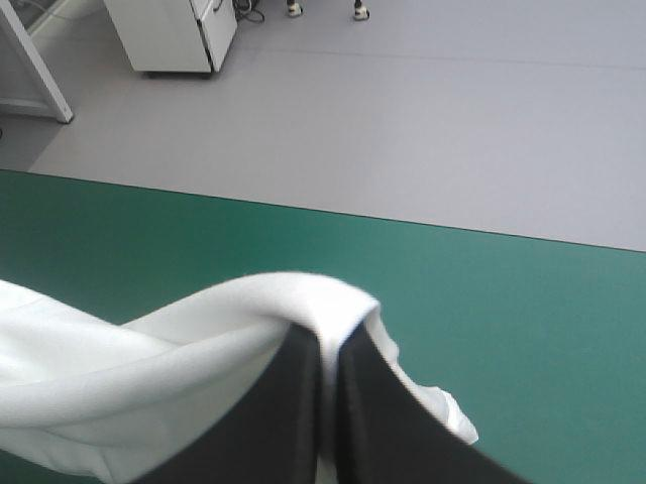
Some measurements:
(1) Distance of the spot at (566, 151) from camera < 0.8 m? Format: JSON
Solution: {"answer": false}
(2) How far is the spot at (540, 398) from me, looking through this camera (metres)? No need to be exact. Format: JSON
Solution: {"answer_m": 0.5}
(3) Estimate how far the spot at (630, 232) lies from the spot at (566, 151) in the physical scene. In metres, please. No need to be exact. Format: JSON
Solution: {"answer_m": 0.4}
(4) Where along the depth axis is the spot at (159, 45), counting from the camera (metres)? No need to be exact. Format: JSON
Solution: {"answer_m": 2.2}
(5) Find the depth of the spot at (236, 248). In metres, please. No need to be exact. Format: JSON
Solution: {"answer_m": 0.7}
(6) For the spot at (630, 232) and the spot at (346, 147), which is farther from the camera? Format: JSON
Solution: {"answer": "spot at (346, 147)"}
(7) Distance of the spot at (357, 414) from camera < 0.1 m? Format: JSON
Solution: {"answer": true}
